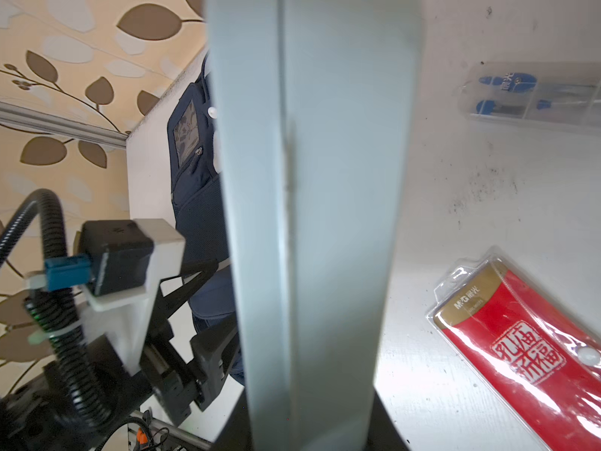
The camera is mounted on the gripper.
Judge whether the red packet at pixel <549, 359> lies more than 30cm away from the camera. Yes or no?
no

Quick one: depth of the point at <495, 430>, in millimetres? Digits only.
59

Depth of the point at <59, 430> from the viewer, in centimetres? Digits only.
16.6

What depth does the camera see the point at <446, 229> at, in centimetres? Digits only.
23.9

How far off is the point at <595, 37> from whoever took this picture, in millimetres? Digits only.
179

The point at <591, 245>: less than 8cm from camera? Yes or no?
no

